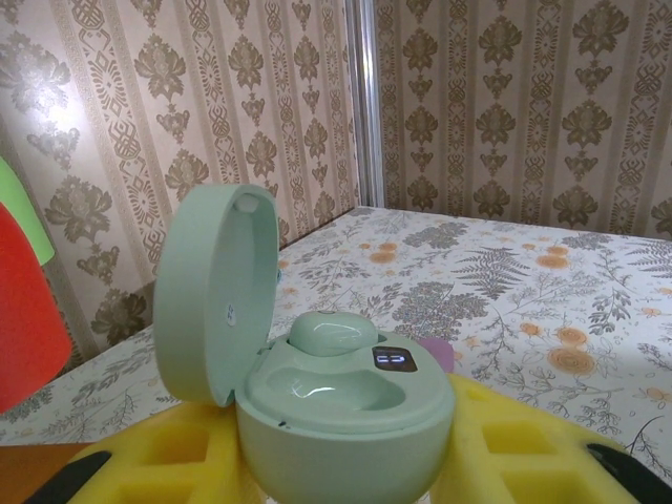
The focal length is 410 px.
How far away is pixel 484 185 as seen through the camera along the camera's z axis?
77.1 centimetres

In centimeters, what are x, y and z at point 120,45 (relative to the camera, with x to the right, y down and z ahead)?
(-24.4, -23.1, 45.1)

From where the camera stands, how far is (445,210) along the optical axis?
2.746ft

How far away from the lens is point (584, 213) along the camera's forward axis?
69.0 centimetres

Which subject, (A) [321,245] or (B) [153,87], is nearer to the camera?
(B) [153,87]

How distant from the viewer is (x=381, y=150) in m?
0.866

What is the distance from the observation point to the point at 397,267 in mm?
597

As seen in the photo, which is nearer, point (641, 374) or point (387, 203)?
point (641, 374)

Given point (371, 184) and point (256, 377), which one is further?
point (371, 184)

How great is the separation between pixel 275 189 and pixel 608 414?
540 mm

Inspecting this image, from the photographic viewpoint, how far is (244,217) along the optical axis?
0.296ft

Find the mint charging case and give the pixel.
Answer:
(341, 404)

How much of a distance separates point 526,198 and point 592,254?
0.192m

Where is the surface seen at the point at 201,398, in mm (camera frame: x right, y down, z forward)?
(-21, 23, 63)

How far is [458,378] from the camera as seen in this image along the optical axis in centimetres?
8.2

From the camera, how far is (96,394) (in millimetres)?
402

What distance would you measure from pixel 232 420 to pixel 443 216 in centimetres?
74.1

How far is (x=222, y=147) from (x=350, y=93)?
342 mm

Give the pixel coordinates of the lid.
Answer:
(215, 289)
